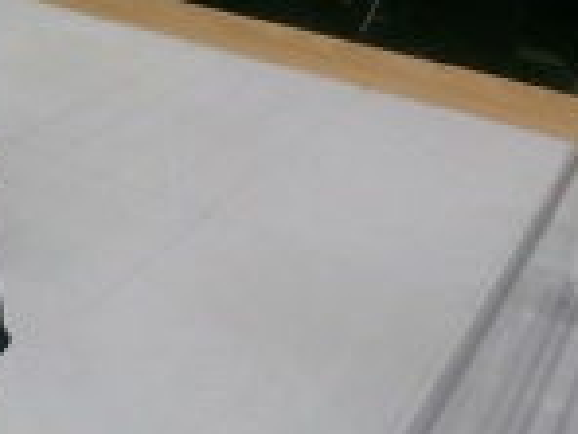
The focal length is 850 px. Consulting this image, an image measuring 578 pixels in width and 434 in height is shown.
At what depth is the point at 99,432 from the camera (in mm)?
270

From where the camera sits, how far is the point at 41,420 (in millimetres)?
274

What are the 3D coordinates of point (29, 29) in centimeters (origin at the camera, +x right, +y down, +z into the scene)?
(-16.6, -12.1, 54.5)

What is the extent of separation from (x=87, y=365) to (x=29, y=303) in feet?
0.141

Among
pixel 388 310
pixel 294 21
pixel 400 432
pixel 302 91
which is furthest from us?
pixel 294 21

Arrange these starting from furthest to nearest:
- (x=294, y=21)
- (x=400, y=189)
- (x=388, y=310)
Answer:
(x=294, y=21), (x=400, y=189), (x=388, y=310)

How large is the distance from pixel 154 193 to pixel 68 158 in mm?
55

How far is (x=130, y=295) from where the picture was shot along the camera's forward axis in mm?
325

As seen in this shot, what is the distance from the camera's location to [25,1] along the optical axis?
0.586 m

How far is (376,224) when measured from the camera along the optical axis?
0.366 meters

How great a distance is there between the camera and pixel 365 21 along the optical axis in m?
2.055

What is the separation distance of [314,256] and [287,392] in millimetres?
76

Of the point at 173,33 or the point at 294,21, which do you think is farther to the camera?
the point at 294,21

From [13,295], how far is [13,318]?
0.046ft

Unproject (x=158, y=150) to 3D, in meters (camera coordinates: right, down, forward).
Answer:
(-0.063, -0.033, 0.416)

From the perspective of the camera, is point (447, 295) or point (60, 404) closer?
point (60, 404)

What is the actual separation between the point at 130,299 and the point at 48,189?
8.9 centimetres

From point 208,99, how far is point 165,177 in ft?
0.271

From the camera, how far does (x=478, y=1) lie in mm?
1806

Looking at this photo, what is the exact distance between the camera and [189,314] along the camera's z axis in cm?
31.6

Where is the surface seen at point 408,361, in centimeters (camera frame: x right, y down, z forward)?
(4.2, 5.0, 29.6)

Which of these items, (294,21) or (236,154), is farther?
(294,21)

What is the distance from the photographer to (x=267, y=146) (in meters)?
0.422
